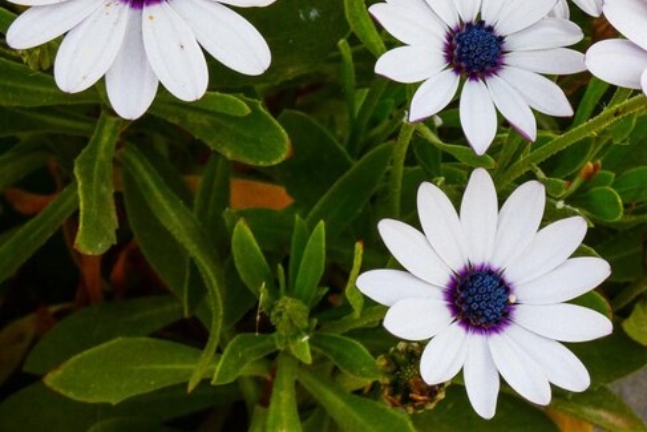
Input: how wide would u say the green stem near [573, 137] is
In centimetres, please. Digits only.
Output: 0.3
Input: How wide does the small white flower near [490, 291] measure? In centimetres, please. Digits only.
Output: 5.7
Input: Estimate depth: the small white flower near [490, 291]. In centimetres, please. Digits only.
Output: 34.8
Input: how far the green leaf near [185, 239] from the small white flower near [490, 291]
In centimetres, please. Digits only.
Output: 9.4
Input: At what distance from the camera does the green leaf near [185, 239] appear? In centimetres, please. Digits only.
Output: 40.3
